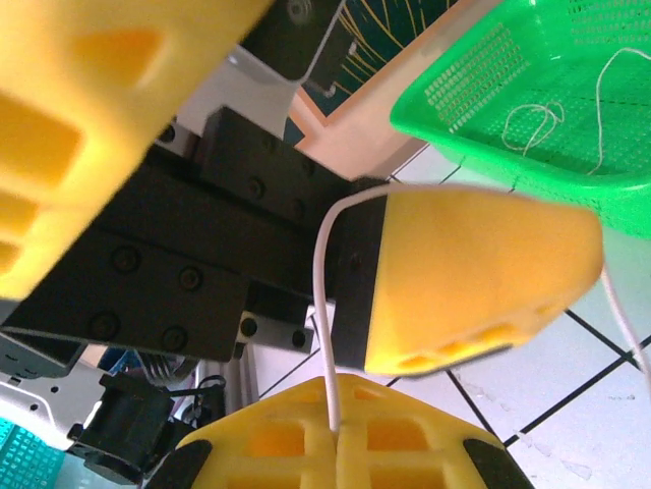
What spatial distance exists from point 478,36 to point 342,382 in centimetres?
54.8

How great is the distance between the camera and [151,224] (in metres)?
0.093

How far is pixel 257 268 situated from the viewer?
0.372ft

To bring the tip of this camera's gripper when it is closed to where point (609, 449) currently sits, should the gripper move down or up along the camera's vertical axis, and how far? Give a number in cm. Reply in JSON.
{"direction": "down", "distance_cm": 8.3}

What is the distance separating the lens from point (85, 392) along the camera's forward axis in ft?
1.185

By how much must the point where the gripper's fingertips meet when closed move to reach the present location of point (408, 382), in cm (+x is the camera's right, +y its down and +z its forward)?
(7.1, 8.2, 25.7)

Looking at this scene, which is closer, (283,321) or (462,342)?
(462,342)

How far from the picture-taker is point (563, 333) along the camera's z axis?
293 mm

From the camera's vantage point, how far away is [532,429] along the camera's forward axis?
0.869 feet

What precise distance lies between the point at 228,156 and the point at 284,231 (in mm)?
28

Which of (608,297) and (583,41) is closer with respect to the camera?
(608,297)

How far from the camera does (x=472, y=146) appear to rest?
0.345 meters

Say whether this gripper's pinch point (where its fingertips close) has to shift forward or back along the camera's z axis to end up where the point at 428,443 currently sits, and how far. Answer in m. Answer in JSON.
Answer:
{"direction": "back", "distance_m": 0.027}

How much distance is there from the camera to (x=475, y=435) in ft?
0.208

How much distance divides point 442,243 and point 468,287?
0.014 m

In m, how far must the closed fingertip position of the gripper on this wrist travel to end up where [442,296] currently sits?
0.035

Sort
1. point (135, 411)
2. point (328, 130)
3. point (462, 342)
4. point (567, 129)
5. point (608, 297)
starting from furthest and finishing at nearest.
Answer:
point (328, 130) → point (567, 129) → point (135, 411) → point (608, 297) → point (462, 342)

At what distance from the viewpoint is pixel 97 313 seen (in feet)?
0.275

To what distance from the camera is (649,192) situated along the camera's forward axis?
22.1 centimetres

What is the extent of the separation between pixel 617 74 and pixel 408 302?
0.474 meters

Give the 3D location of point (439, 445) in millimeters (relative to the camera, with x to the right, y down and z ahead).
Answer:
(18, 30, 62)

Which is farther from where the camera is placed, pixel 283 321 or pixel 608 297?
pixel 608 297

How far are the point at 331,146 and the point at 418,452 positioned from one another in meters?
0.618

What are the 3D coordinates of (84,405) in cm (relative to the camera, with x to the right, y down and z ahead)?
(-21.5, 14.0, 35.6)

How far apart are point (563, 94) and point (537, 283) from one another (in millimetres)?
481

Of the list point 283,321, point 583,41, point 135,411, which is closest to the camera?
point 283,321

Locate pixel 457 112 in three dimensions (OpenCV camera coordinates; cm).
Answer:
(17.5, -18.0, 53.0)
